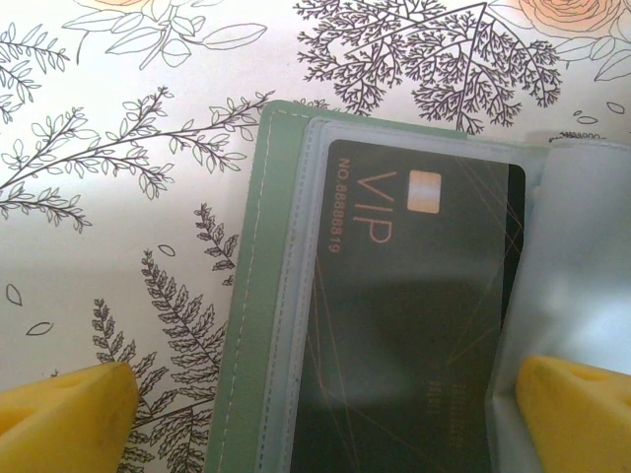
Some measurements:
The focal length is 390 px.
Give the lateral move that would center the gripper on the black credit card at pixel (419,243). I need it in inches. The lateral move that lines the hand up with the black credit card at pixel (419,243) is 0.9 in to the right.
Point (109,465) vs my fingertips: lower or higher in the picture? Point (109,465) is lower in the picture.
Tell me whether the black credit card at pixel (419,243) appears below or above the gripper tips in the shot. The black credit card at pixel (419,243) appears above the gripper tips in the shot.
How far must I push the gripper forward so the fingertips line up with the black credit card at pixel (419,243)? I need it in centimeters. In the gripper's forward direction, the gap from the tips to the black credit card at pixel (419,243) measures 1.8 cm.
